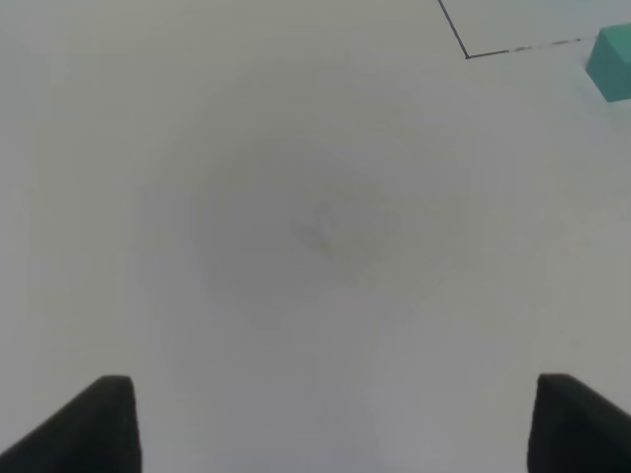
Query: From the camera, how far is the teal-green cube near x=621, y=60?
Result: ~0.462 m
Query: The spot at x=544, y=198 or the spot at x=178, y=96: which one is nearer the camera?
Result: The spot at x=544, y=198
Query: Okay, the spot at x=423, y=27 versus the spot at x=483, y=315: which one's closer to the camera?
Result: The spot at x=483, y=315
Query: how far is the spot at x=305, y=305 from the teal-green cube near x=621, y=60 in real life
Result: ~0.292 m
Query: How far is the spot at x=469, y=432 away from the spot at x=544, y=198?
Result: ~0.173 m
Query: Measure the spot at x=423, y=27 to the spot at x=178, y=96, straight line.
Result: ~0.214 m
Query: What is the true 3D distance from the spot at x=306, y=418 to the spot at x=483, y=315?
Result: ~0.122 m
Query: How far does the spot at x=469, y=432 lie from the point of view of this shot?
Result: ~0.345 m
